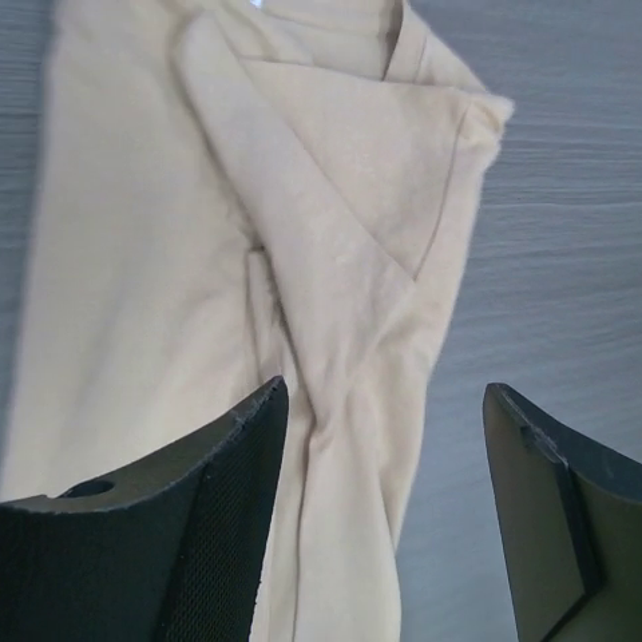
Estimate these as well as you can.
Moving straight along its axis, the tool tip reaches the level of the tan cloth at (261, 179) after one hundred sixty-two millimetres.
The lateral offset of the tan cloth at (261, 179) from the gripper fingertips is seventy-one millimetres left.
